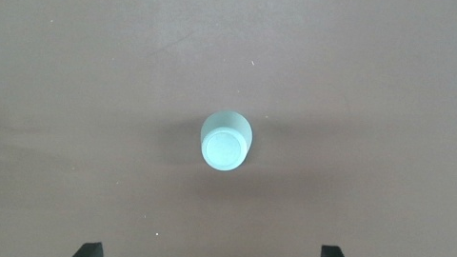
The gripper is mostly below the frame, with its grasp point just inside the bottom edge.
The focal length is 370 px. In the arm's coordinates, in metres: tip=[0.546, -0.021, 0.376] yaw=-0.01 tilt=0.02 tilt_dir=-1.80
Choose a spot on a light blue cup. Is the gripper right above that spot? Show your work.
Light blue cup: pixel (226, 135)
Spot straight below the gripper: (230, 136)
Offset right in the image ≈ -0.006 m
Offset up in the image ≈ 0.001 m
Image right, in the arm's axes = (cos(yaw), sin(yaw)) = (cos(-0.01), sin(-0.01)) = (1.000, -0.010)
Image up, in the arm's axes = (-sin(yaw), cos(yaw)) = (0.010, 1.000)
Move = offset right × image right + offset up × image up = -0.006 × (1.000, -0.010) + 0.001 × (0.010, 1.000) = (-0.006, 0.001) m
Goal = tip + move = (0.546, -0.021) + (-0.006, 0.001) = (0.540, -0.020) m
Length of the move = √((-0.006)² + 0.001²) = 0.006 m
Lined up (within 0.02 m)? 0.006 < 0.02, so yes
